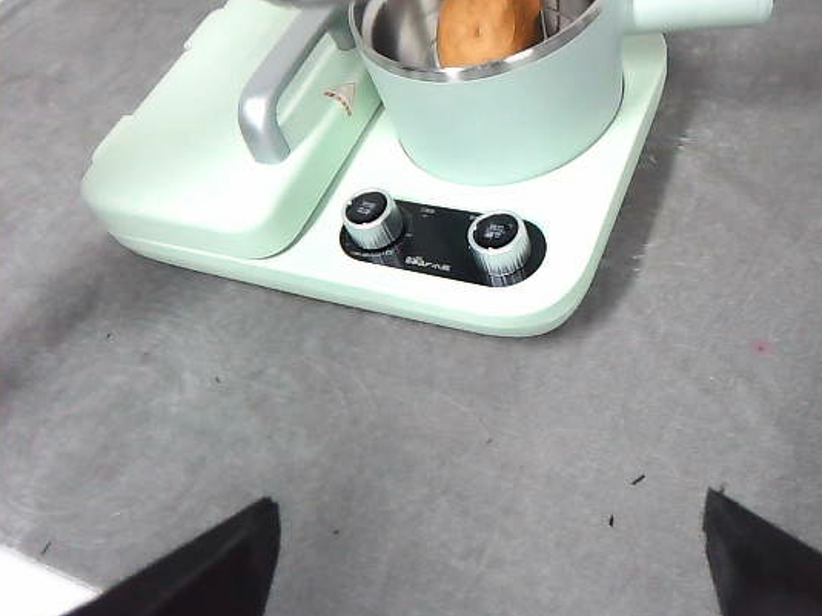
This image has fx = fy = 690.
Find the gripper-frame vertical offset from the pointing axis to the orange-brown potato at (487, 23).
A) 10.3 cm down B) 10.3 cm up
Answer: B)
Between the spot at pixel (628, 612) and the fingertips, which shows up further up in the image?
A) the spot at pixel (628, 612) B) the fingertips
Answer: B)
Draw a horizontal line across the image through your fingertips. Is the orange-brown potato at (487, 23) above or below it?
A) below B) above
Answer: B)
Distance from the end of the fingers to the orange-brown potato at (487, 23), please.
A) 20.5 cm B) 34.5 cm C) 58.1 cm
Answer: B)
